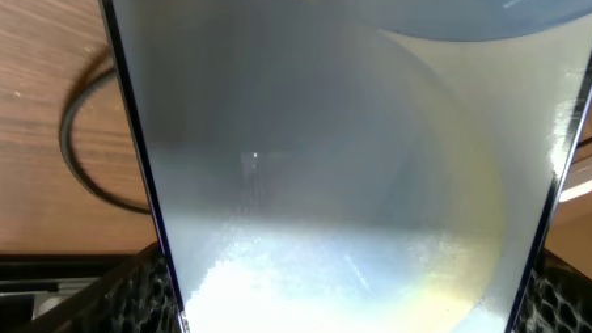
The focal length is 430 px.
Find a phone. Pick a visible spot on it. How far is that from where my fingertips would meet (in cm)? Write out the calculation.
Where the fingertips would meet: pixel (351, 266), depth ≈ 9.5 cm
Phone: pixel (362, 22), depth ≈ 6.4 cm
Ahead = object depth - fingertip depth = 6.4 - 9.5 = -3.1 cm
Right of the fingertips ≈ 0.2 cm
Down from the fingertips ≈ -4.8 cm
Straight-line distance = √(ahead² + right² + down²) = √((-3.1)² + 0.2² + (-4.8)²) = 5.7 cm
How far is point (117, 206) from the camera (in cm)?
28.4
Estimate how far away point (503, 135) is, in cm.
7.1
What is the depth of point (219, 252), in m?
0.084
